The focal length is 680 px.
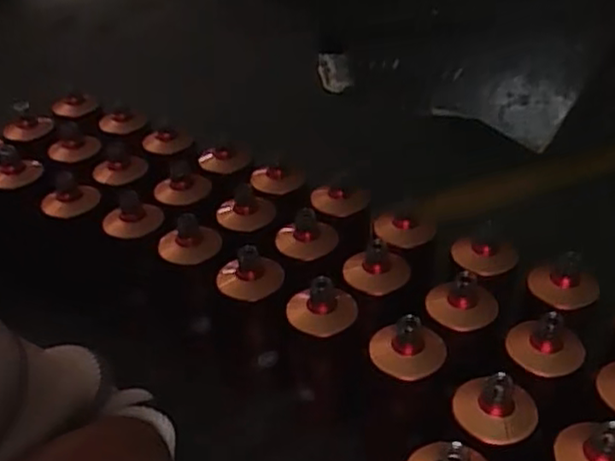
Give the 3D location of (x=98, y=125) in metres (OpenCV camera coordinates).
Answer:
(-0.346, -0.173, 1.162)

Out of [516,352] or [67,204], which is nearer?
[516,352]

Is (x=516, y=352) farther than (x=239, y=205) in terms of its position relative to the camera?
No

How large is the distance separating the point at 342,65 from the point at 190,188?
1483 mm

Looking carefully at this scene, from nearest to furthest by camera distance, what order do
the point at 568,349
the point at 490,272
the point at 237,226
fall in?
the point at 568,349 < the point at 490,272 < the point at 237,226

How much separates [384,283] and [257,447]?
0.837ft

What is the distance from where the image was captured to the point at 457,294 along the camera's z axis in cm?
74.5

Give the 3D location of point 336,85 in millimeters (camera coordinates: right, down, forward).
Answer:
(105, -520, 2537)

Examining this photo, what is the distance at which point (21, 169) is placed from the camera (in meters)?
1.065

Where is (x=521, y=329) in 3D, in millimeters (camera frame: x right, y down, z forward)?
(231, 106, 720)

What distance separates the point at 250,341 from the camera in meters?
0.835

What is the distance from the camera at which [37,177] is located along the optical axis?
3.441ft

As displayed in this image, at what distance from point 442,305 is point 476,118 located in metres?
1.393

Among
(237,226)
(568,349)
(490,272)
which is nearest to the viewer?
(568,349)

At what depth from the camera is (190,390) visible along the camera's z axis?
86.7cm

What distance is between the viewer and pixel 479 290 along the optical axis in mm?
735

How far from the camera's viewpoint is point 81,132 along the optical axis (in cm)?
114.5

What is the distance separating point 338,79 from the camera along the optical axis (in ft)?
8.111

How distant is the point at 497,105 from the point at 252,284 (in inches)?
52.13

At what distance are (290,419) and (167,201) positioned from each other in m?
0.361

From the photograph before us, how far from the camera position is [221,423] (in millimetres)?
842

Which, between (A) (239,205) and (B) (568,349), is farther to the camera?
(A) (239,205)

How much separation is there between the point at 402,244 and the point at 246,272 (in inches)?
7.98
